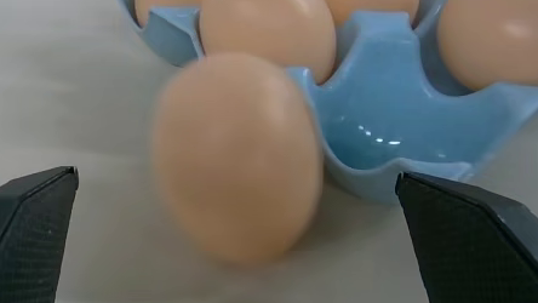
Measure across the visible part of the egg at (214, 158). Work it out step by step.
Real span ≈ 4.0 cm
Endpoints: (152, 158), (321, 158)
Span in the image = 321 - 152 = 169 px
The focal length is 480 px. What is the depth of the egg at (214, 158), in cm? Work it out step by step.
Depth = focal length · real span / span in the image = 480 · 4.0 / 169 = 11.4 cm
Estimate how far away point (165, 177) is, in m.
0.113
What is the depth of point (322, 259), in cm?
12.2
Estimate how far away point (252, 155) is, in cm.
10.5
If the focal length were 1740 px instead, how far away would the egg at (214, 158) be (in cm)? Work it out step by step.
Depth = focal length · real span / span in the image = 1740 · 4.0 / 169 = 41.2 cm
